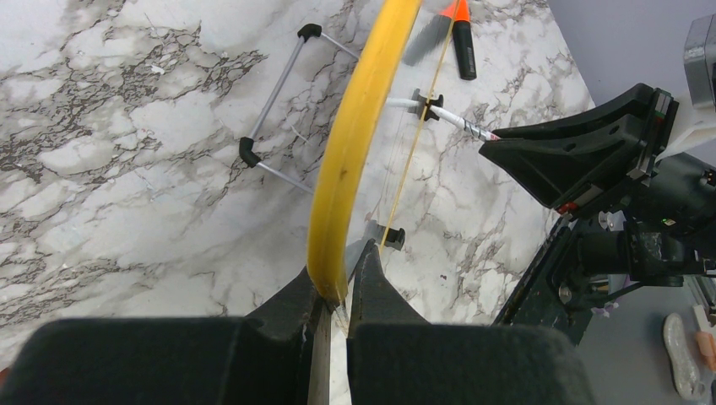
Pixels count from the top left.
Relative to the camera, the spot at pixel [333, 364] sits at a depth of 0.048 meters.
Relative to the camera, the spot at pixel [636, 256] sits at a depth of 0.464 meters.
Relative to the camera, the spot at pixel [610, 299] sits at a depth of 0.557 meters.
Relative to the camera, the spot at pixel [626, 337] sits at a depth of 0.598 meters.
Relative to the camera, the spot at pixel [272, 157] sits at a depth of 0.313 meters.
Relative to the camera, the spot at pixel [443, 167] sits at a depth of 0.427 meters.
